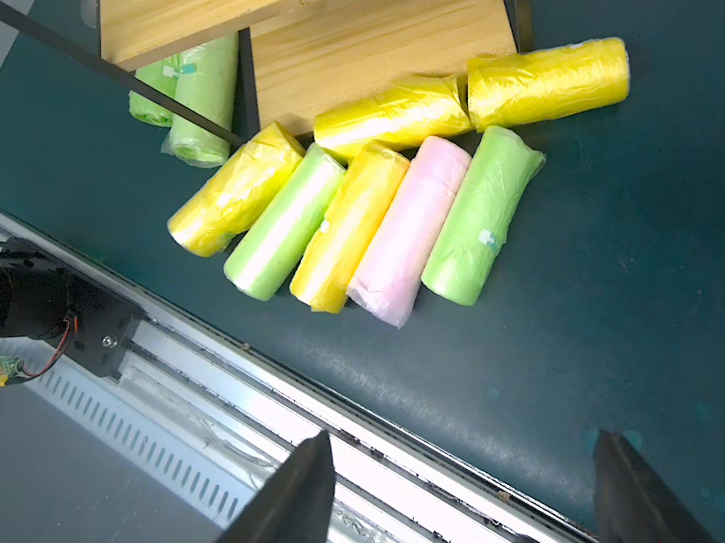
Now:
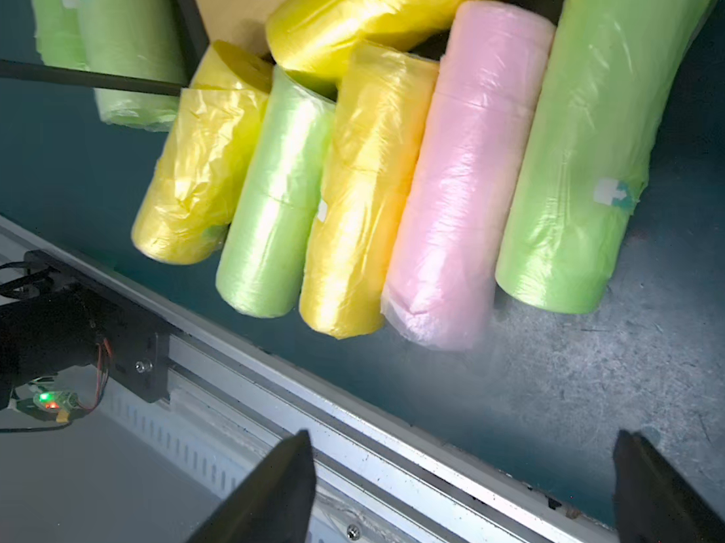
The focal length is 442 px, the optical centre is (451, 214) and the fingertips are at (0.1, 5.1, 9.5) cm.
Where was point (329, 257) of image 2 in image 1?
[323, 254]
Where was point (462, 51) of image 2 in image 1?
[425, 158]
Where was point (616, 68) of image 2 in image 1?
[497, 182]
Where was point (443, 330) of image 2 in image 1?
[385, 305]
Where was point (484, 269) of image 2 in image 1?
[416, 273]
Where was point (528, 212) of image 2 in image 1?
[445, 243]
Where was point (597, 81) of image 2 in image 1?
[488, 186]
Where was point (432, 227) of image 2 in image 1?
[391, 244]
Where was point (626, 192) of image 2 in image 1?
[494, 240]
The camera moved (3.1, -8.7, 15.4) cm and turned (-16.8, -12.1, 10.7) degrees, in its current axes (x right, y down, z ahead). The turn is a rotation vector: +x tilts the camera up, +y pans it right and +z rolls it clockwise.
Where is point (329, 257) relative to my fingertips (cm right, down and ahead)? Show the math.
Match in image 1: (323, 254)
Lens distortion: small
Corrected for the turn = (323, 254) rotated by (16.8, 12.1, -10.7) degrees = (416, 138)
Disparity in y = 138 − 257 = -119 px
Pixels from centre = 138 − 214 = -76 px
Depth = (focal length × move down − pixels from centre × move ahead) ÷ disparity = (442 × (-8.7) − (-76) × 15.4) ÷ (-119) = (-3845.4 − (-1170.4)) ÷ (-119) = -2675 ÷ (-119) = 22.5 cm
Right of the camera = (x − centre x) × depth ÷ focal length = (329 − 451) × 22.5 ÷ 442 = -6.2 cm
Down from the camera = (y − centre y) × depth ÷ focal length = (257 − 214) × 22.5 ÷ 442 = 2.2 cm
From the fingertips = (right, down, depth) − fingertips = (-6.2, 2.2, 22.5) − (0.1, 5.1, 9.5) = (-6.3, -2.9, 13.0) cm
Would the fingertips close on that exact spot? no
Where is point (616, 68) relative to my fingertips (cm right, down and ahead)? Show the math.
Match in image 1: (497, 182)
Lens distortion: small, but non-square pixels can throw off triangulation
Depth ≈ 16.8 cm
Right of the camera ≈ 6.3 cm
Down from the camera ≈ -5.2 cm
From the fingertips = (right, down, depth) − fingertips = (6.3, -5.2, 16.8) − (0.1, 5.1, 9.5) = (6.2, -10.3, 7.3) cm
Would the fingertips close on that exact spot? no
